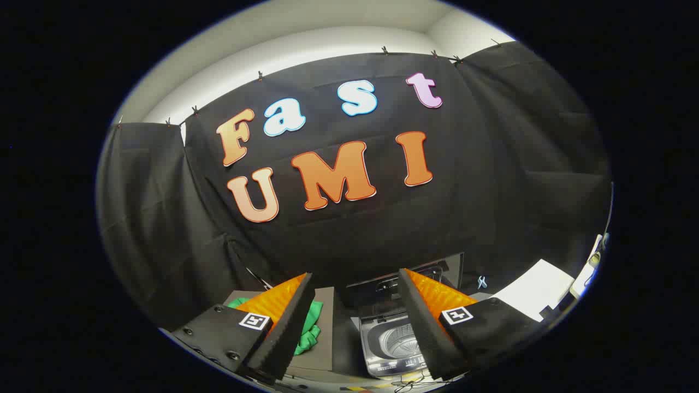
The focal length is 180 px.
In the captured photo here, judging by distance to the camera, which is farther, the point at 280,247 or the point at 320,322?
the point at 280,247

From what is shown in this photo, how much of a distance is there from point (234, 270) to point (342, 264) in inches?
26.60

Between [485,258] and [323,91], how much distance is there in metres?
1.595

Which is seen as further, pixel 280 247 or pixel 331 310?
pixel 280 247

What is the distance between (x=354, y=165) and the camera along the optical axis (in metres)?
0.834

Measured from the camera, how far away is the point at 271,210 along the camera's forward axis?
0.839 meters

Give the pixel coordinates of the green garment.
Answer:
[308, 331]

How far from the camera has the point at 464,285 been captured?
94.2 centimetres

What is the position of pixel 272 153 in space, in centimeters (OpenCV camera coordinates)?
(-41.1, -26.2, 78.3)

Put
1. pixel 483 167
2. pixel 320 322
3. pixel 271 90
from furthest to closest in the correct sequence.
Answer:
pixel 483 167 > pixel 271 90 > pixel 320 322

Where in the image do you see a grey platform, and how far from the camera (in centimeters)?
[326, 311], 35.7 centimeters

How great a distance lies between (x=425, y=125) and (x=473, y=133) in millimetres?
356

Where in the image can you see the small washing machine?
(390, 344)

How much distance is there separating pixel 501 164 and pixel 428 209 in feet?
2.031

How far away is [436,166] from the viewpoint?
86.0cm

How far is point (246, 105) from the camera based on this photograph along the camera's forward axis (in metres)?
0.703

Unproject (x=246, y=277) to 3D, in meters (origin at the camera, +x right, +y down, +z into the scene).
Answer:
(-0.662, 0.554, 0.818)

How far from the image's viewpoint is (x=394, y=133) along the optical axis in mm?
818

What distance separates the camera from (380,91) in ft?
2.506

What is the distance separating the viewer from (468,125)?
0.817 meters
